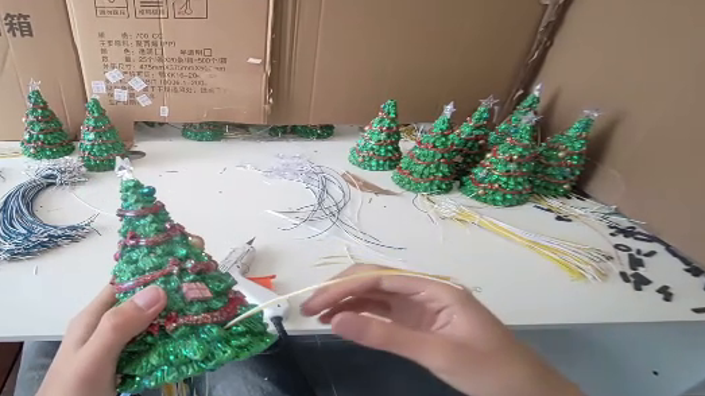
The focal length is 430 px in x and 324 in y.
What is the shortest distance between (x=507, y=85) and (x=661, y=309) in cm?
56.7

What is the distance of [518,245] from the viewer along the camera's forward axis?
0.70 meters

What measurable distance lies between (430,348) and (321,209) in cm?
43.9

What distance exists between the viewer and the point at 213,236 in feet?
1.85

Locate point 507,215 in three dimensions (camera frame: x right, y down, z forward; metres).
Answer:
(0.228, 0.034, 0.775)

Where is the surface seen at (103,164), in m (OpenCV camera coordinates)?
(-0.445, -0.079, 0.687)

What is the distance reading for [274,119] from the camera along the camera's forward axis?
88.4 cm

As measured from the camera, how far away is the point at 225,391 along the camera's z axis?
0.55 m

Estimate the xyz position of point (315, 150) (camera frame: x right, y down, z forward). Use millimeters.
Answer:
(-81, -135, 920)

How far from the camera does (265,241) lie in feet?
1.90

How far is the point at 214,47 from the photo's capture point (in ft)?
2.44

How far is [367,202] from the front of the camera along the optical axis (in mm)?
752

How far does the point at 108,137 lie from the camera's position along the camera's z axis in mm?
677

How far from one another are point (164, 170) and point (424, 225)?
466mm

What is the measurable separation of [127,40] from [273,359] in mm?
750

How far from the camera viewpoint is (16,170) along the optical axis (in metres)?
0.65
